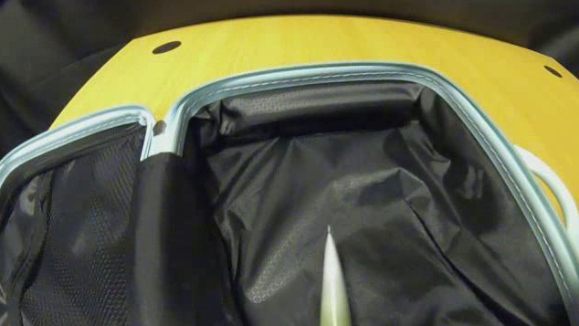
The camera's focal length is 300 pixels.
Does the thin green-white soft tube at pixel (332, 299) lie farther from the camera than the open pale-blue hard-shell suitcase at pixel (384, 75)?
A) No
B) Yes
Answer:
A) No
